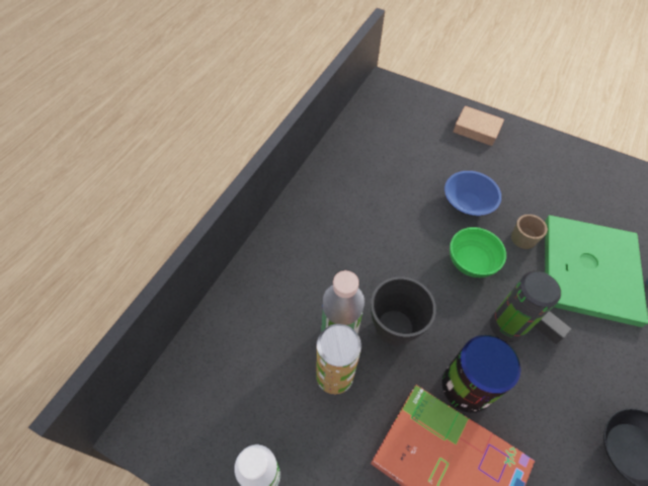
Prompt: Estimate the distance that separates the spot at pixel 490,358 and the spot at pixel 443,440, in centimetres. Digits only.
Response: 13

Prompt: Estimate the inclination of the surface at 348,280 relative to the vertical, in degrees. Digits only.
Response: 90

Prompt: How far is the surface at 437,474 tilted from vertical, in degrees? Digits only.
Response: 90

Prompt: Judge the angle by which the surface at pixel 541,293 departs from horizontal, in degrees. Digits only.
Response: 0

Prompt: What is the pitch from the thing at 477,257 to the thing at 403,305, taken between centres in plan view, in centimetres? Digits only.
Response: 18

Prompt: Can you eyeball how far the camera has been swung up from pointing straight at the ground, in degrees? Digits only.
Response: 32

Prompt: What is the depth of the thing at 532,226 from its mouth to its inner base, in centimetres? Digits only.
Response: 3

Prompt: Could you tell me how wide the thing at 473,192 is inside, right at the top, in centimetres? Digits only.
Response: 9

